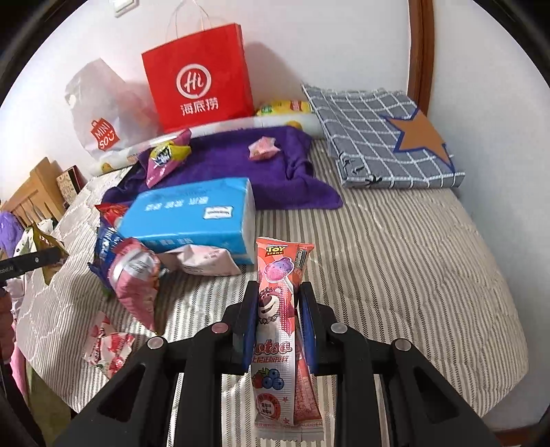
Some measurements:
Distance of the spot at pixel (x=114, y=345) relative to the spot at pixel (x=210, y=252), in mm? 143 millimeters.
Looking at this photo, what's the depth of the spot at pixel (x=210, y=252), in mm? 176 millimeters.
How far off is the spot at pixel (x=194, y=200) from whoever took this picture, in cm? 20.3 centimeters.
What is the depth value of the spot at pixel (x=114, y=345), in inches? 5.4 inches.
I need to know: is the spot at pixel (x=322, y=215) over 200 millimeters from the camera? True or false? True.
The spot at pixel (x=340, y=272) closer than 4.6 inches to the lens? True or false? False.
